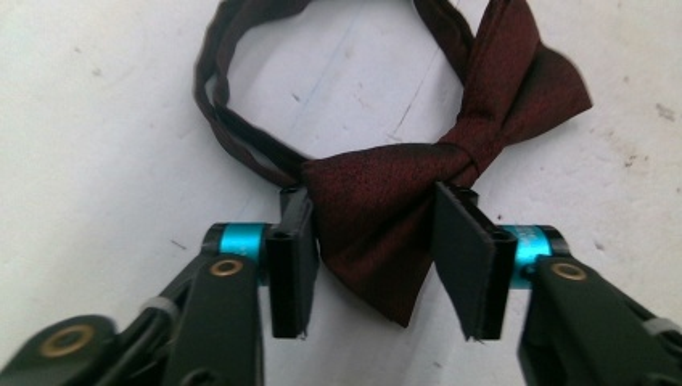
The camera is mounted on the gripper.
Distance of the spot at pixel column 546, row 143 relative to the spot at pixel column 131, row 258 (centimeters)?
15.4 cm
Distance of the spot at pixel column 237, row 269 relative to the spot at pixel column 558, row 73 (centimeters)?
11.7 cm
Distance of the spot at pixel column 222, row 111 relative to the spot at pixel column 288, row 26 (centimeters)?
4.9 cm
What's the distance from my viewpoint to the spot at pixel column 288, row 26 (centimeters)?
14.0 cm
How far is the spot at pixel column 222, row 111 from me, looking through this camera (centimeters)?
11.9 cm
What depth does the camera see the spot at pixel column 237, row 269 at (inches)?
2.6 in
